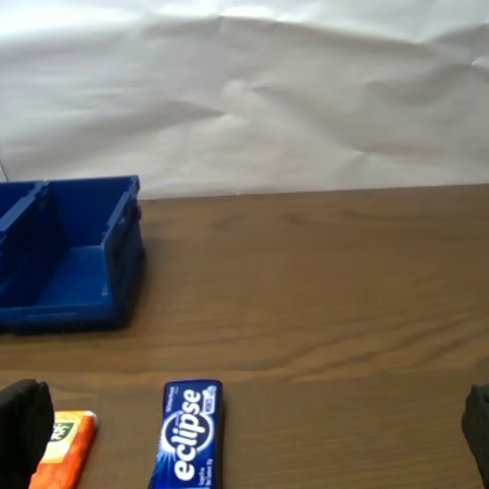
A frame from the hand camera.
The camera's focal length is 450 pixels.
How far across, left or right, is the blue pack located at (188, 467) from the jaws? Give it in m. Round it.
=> Left by 0.04 meters.
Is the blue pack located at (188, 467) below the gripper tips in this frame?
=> Yes.
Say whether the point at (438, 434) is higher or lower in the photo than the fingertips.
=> Lower.
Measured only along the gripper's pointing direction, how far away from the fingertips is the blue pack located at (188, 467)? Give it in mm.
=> 85 millimeters.
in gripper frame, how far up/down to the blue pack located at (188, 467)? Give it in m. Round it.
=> Down by 0.15 meters.
